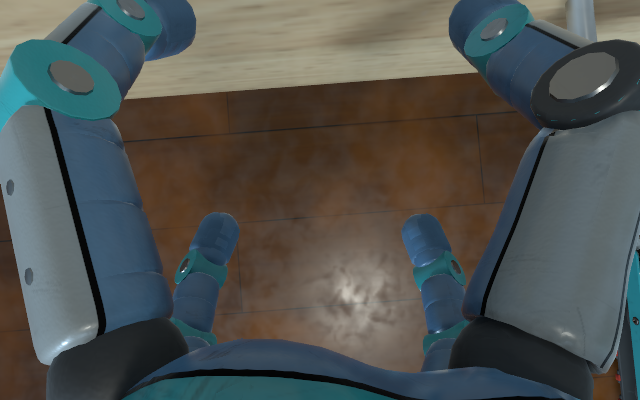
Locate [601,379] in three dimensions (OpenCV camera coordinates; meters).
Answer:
(0.495, 0.316, 0.681)

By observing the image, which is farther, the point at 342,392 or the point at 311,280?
the point at 311,280

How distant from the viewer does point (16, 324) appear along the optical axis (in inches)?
26.89

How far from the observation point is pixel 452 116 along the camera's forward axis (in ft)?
2.287

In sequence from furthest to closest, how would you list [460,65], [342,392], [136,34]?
[460,65]
[136,34]
[342,392]

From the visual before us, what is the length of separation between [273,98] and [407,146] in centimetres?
25.6

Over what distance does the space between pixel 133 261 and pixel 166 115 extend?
0.713 m

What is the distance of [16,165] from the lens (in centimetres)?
5.0

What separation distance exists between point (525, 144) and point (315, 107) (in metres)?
0.383

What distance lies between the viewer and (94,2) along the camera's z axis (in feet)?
0.238

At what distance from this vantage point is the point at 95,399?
1.62 inches

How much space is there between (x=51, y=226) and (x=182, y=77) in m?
0.185

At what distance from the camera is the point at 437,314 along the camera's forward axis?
12.4 cm

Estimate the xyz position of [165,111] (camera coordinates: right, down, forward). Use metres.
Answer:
(-0.278, -0.159, 0.697)

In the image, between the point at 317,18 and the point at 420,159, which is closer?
the point at 317,18

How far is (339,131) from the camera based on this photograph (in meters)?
0.696

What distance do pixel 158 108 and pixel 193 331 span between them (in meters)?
0.663

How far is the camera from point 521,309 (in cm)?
4.5

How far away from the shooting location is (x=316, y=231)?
69.0 centimetres

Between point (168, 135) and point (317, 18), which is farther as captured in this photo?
point (168, 135)

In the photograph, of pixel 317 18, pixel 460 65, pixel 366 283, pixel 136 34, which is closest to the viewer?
pixel 136 34

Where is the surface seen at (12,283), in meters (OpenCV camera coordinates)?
(-0.545, 0.148, 0.686)

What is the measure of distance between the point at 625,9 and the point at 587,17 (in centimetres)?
3.6
